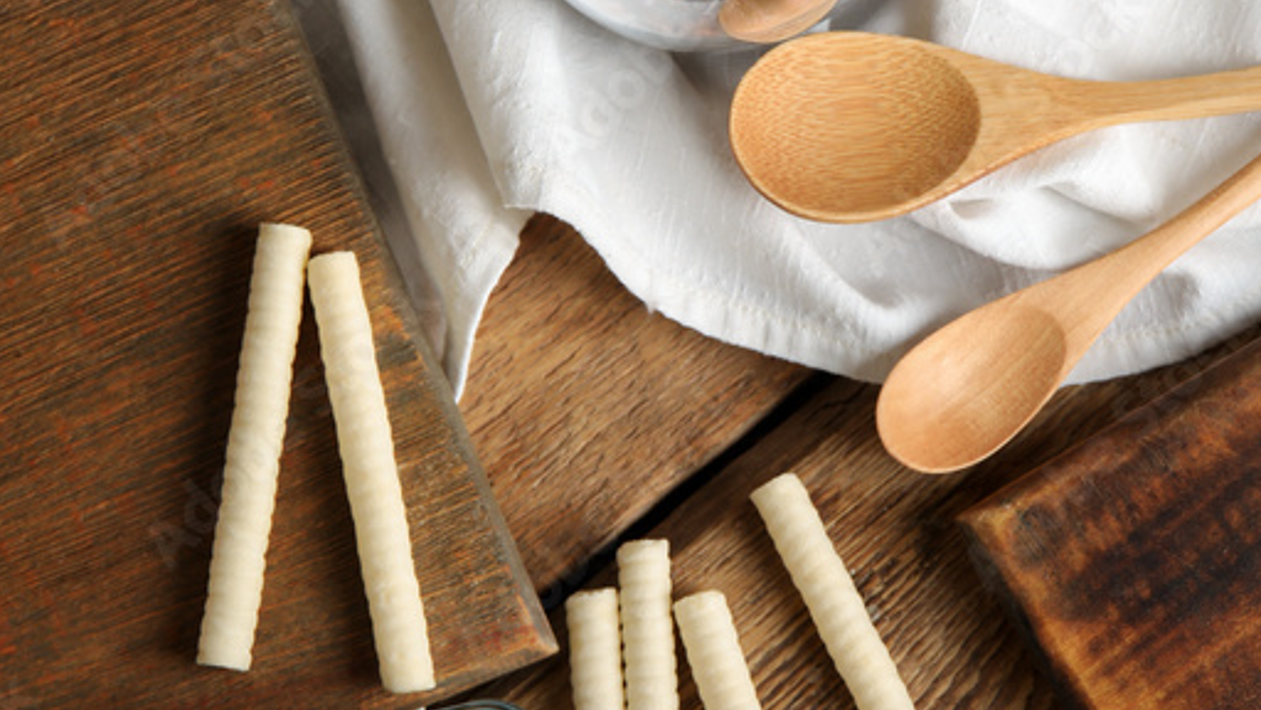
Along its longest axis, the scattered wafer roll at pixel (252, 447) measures ten centimetres.
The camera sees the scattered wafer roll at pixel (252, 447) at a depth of fifty-seven centimetres.
